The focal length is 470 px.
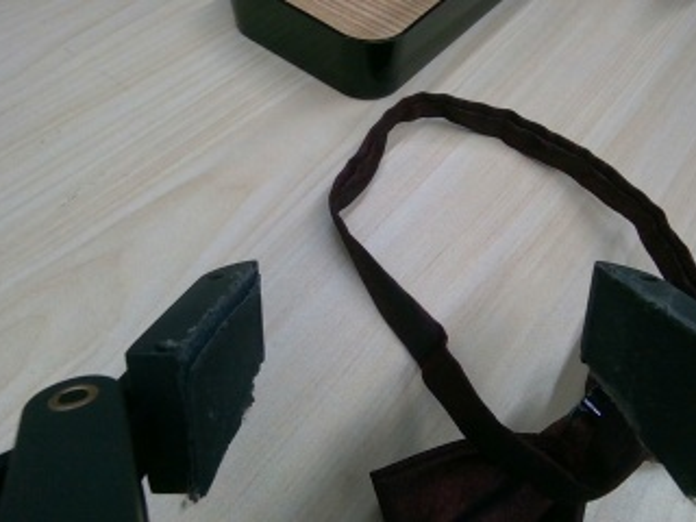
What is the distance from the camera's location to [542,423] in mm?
141

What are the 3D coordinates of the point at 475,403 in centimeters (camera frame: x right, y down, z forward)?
(3.5, 3.9, 12.7)

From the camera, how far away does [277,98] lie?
211 mm

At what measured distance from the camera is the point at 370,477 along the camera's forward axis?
0.430 feet

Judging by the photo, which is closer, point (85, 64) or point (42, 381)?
point (42, 381)

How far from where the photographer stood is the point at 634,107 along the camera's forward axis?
211 millimetres

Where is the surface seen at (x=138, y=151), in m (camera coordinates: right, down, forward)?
(-0.084, -0.044, 0.195)

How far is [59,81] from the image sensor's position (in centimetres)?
21.4

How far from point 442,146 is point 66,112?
0.522ft

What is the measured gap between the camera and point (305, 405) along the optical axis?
0.14 meters

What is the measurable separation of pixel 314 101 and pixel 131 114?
0.08m

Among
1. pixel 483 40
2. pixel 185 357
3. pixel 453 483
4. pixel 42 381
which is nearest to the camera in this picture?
pixel 185 357

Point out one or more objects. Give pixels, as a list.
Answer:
- dark bow tie (531, 466)

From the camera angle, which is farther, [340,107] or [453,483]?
[340,107]

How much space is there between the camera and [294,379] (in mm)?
149

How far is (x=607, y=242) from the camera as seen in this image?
17.4 cm

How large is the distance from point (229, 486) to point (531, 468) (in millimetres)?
82

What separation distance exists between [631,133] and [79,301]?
0.23 metres
